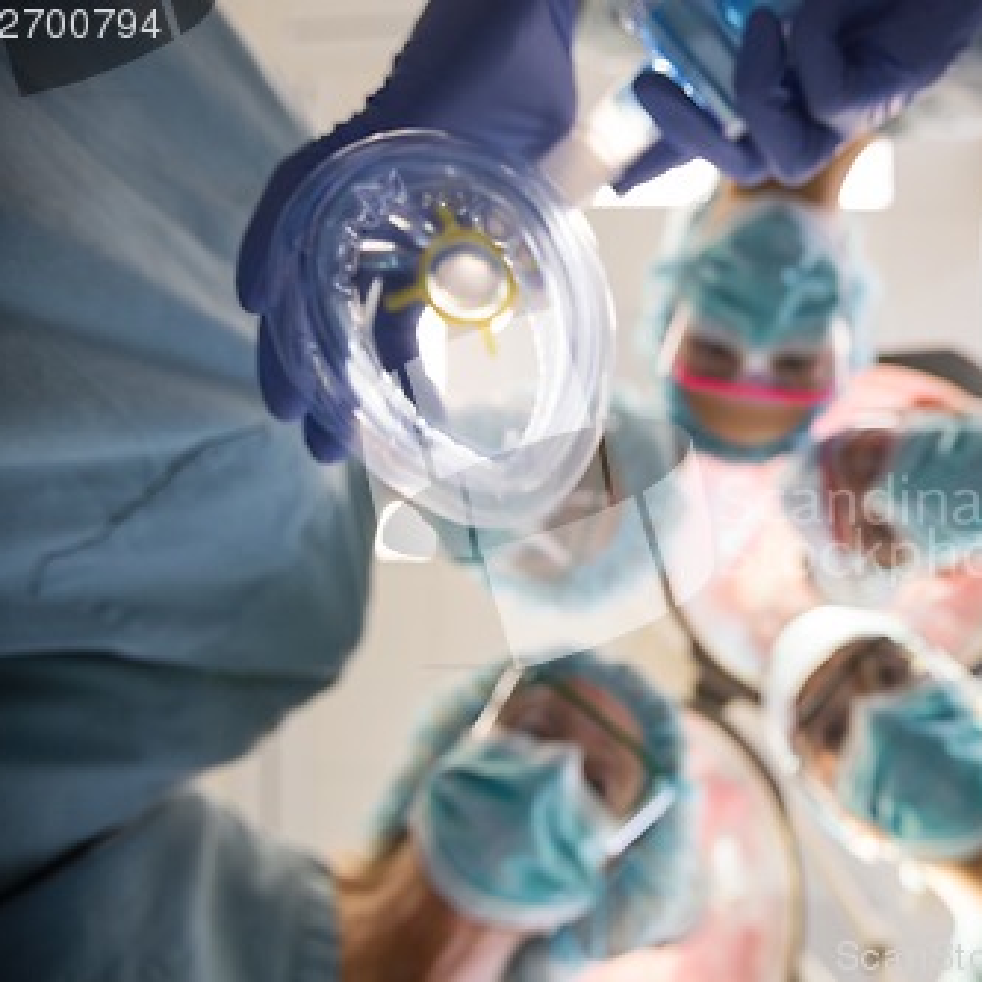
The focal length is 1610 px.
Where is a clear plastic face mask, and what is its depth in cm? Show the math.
Position in the image: (461, 317)
Endpoints: (370, 140), (541, 514)
Size in pixels = √((541 − 370)² + (514 − 140)²) = 411 px
True size ≈ 12.5 cm
Distance from the camera = focal length × true size / size in pixels = 1610 × 12.5 / 411 = 49.0 cm
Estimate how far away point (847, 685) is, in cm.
67.8
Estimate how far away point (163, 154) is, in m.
0.503
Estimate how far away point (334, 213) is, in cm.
48.3
